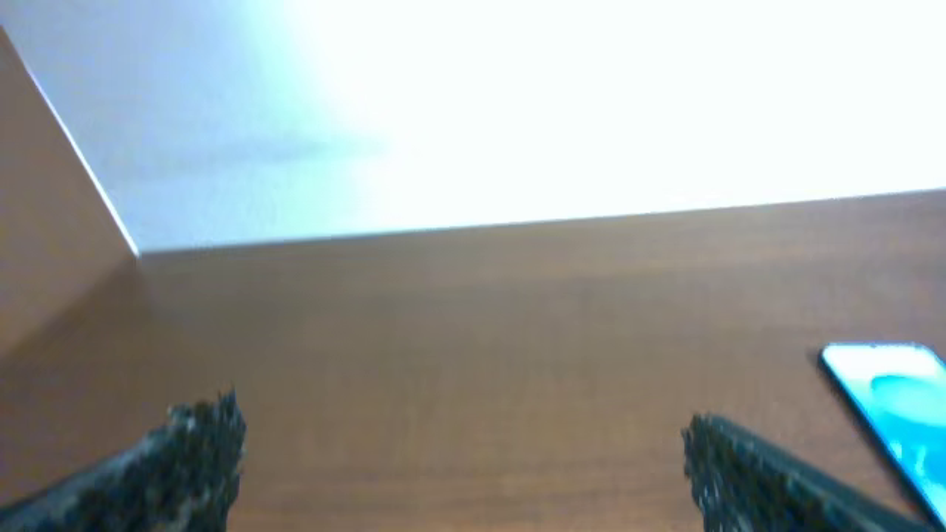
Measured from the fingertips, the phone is 39 cm away.
